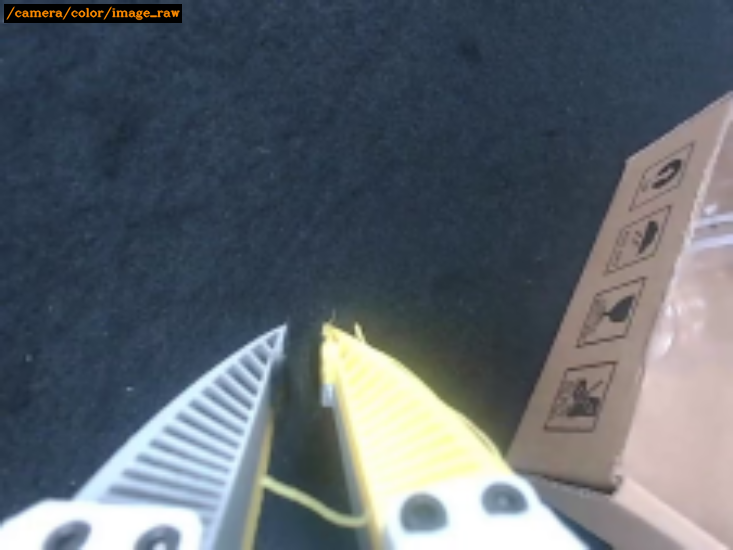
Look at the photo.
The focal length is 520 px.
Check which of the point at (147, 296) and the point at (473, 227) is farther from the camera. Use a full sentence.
Of the point at (147, 296) and the point at (473, 227), the one with the larger depth is the point at (473, 227).
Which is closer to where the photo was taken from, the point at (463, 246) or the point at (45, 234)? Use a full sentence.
Out of the point at (463, 246) and the point at (45, 234), closest to the camera is the point at (45, 234).
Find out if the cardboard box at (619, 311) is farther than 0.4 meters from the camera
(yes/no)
No
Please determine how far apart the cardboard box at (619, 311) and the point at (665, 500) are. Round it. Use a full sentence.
A straight line from the cardboard box at (619, 311) to the point at (665, 500) would be 0.08 meters long.
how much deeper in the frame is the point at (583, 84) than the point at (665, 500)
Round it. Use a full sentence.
The distance from the camera to the point at (583, 84) exceeds that to the point at (665, 500) by 0.06 meters.
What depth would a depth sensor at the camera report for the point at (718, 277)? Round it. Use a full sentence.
The range from the camera to the point at (718, 277) is 0.23 meters.
